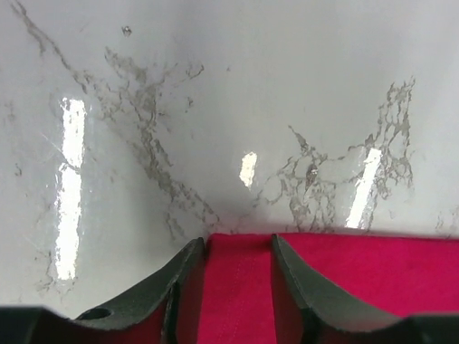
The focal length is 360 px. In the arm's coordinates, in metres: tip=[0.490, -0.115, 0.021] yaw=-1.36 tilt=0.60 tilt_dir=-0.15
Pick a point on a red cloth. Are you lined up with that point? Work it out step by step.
Red cloth: at (402, 275)
Where the gripper would land if it went straight down: (232, 241)
Offset right in the picture ≈ 0.090 m
Offset up in the picture ≈ -0.030 m
Picture right, in the arm's axes = (cos(yaw), sin(yaw)) = (cos(-1.36), sin(-1.36)) = (0.209, -0.978)
Picture up, in the arm's axes = (-sin(yaw), cos(yaw)) = (0.978, 0.209)
Move = offset right · picture right + offset up · picture up = 0.090 · (0.209, -0.978) + (-0.030) · (0.978, 0.209) = (-0.011, -0.094) m
New position = tip + move = (0.490, -0.115) + (-0.011, -0.094) = (0.479, -0.209) m
Distance to move = √((-0.011)² + (-0.094)²) = 0.095 m
Lined up (within 0.02 m)? 0.095 ≥ 0.02, so no
